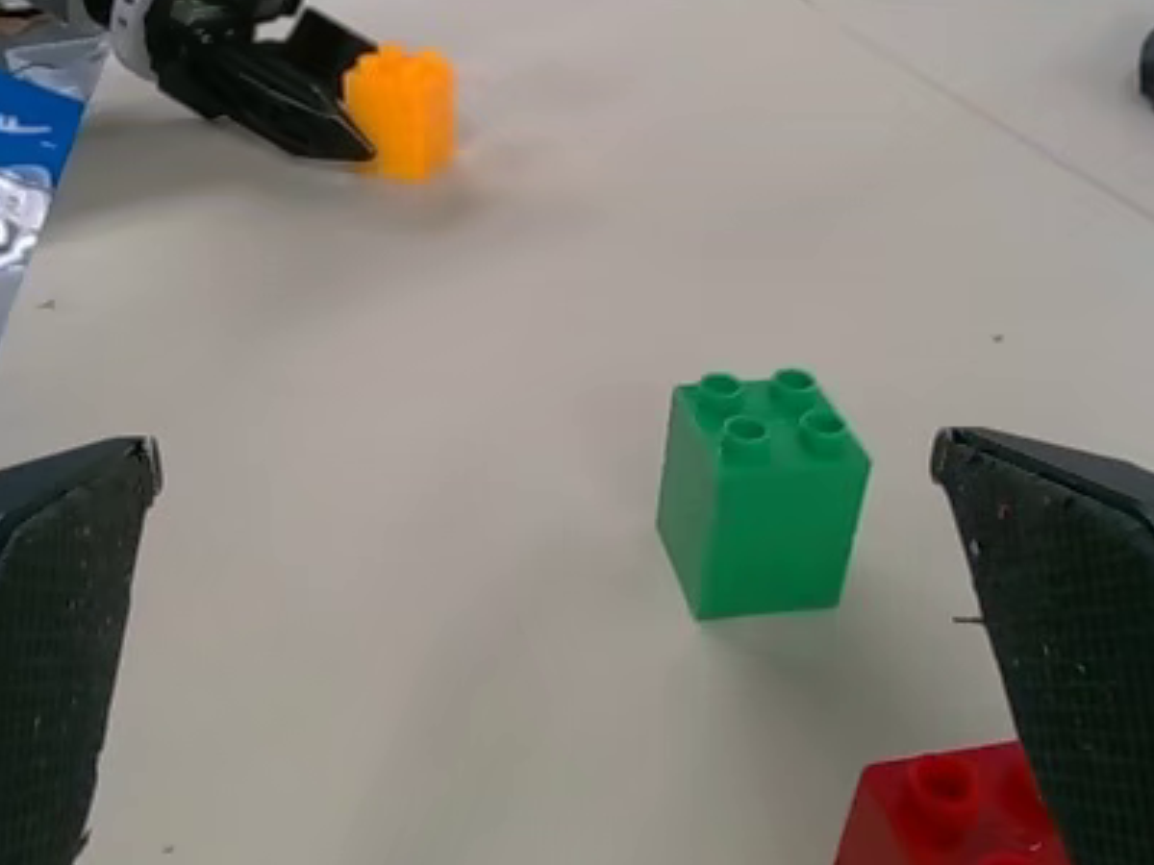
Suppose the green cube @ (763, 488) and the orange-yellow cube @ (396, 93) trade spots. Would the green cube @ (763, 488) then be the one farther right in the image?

No.

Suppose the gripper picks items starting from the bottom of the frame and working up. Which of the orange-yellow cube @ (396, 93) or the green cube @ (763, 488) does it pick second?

The orange-yellow cube.

